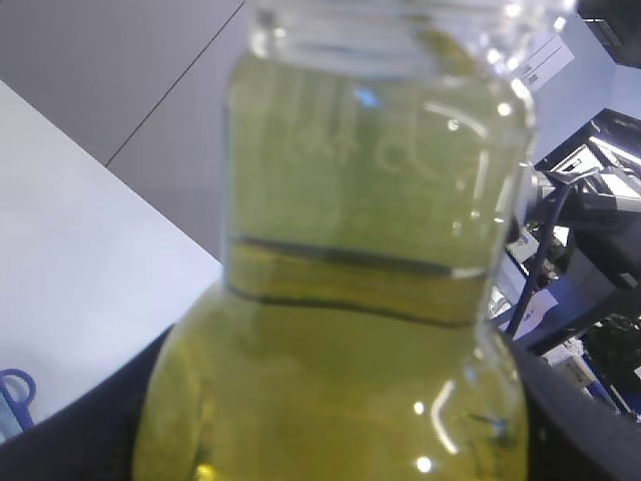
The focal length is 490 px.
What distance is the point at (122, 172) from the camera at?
approx. 119.4 cm

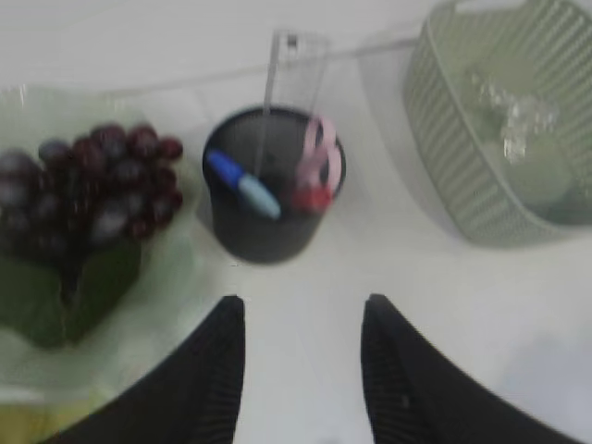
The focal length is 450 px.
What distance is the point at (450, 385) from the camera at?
approx. 7.7 cm

